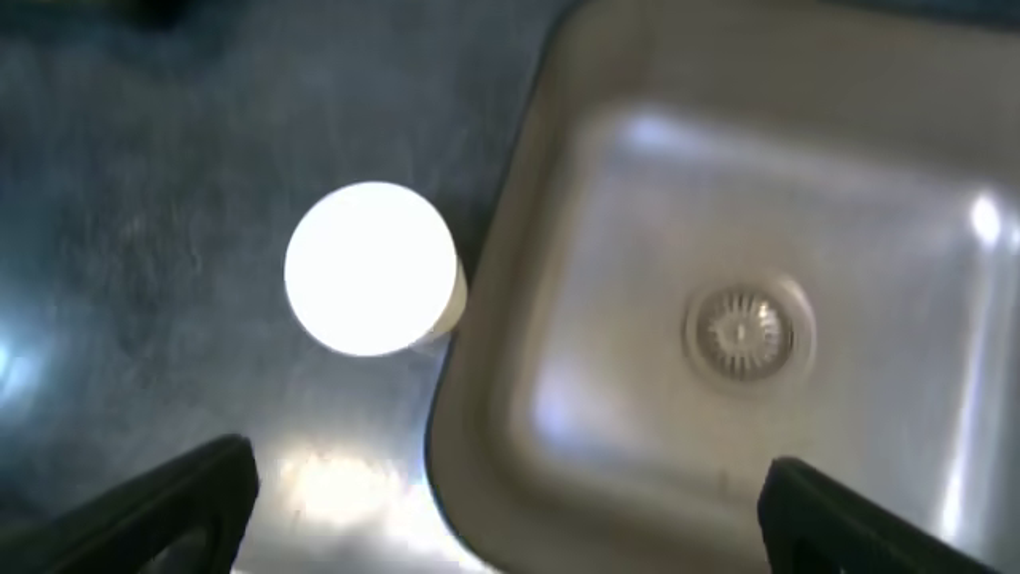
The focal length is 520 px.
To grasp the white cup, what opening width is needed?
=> About 2.8 inches
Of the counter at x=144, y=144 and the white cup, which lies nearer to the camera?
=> The white cup
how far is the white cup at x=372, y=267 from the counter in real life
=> About 9.2 inches
